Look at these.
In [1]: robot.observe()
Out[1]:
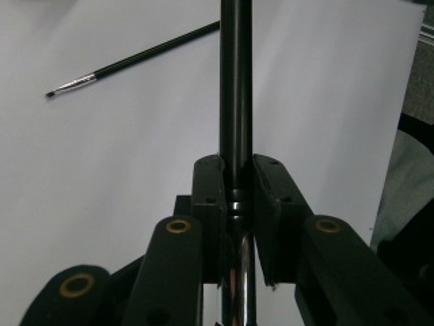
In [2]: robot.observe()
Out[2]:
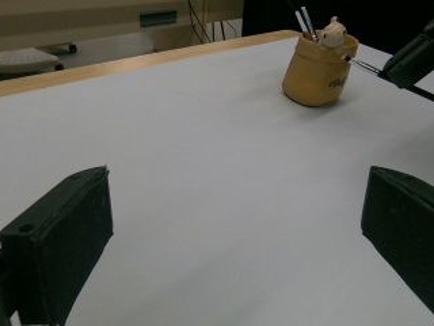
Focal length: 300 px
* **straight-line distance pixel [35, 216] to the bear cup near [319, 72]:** 36.2 centimetres
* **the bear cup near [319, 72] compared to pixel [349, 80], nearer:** the bear cup near [319, 72]
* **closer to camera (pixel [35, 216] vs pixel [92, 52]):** pixel [35, 216]
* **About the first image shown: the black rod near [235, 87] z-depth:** 8.8 centimetres
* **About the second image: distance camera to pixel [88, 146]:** 29.3 centimetres
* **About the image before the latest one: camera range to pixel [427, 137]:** 40.7 centimetres
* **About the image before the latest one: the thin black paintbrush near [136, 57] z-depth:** 21.4 centimetres
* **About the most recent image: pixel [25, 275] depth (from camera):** 5.8 centimetres
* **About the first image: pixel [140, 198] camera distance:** 18.5 centimetres
